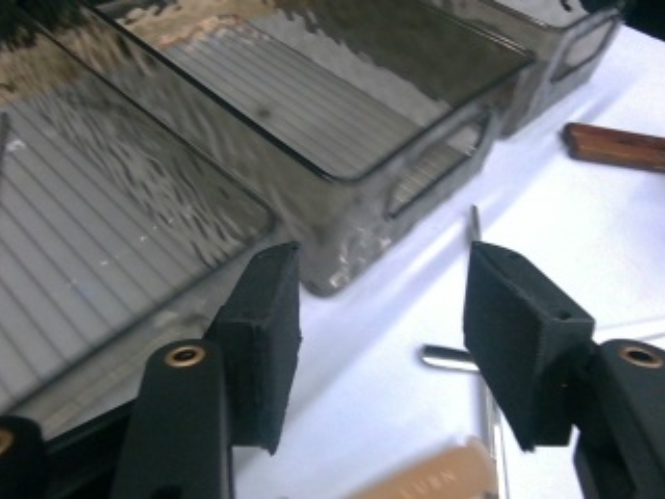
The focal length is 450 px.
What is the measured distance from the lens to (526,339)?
75 mm

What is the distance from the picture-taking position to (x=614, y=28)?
0.319 meters

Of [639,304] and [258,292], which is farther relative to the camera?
[639,304]

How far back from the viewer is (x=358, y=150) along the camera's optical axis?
28.8cm

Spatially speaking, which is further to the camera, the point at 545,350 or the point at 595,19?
the point at 595,19

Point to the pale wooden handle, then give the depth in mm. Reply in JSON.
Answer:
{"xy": [433, 477], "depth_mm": 160}

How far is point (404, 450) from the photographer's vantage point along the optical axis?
7.06 inches

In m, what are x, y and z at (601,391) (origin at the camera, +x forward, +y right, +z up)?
(0.065, 0.039, -0.021)

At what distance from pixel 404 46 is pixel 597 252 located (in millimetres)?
174

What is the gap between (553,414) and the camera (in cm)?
7.4

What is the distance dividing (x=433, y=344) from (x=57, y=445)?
0.172m

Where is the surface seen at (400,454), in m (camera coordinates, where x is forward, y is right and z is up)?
(0.179, 0.027, -0.082)

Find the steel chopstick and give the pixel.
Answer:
(476, 235)

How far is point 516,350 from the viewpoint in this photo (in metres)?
0.078

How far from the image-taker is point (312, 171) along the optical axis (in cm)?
16.1

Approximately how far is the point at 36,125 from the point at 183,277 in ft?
0.482

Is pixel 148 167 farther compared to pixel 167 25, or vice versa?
pixel 167 25

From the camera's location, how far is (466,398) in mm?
195
